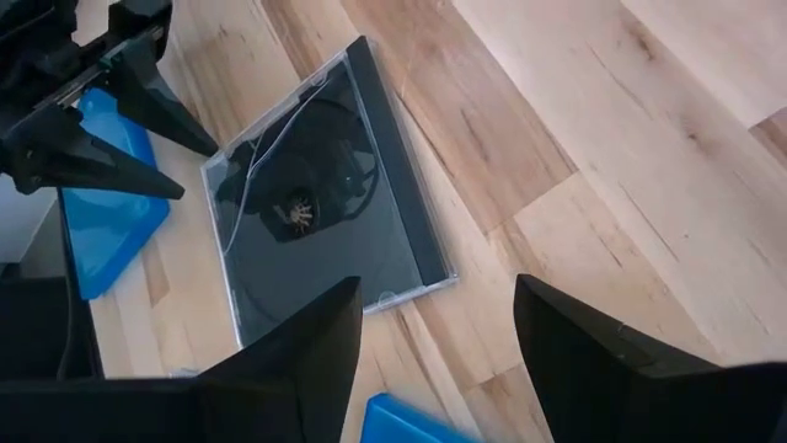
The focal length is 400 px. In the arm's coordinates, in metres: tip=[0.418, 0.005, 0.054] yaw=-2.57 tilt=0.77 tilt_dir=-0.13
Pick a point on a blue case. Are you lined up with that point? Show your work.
Blue case: at (113, 217)
Spot straight below the gripper: (513, 283)
Gap right in the picture ~ -0.322 m
Gap up in the picture ~ 0.045 m
Picture right, in the arm's axes = (cos(yaw), sin(yaw)) = (cos(-2.57), sin(-2.57)) = (-0.841, -0.541)
Picture up, in the arm's axes = (-sin(yaw), cos(yaw)) = (0.541, -0.841)
Move = gap right * picture right + gap up * picture up = -0.322 * (-0.841, -0.541) + 0.045 * (0.541, -0.841) = (0.295, 0.136) m
Goal = tip + move = (0.418, 0.005) + (0.295, 0.136) = (0.713, 0.141) m
Length of the move = sqrt(0.295**2 + 0.136**2) = 0.325 m
Lined up (within 0.02 m)? 0.325 >= 0.02, so no
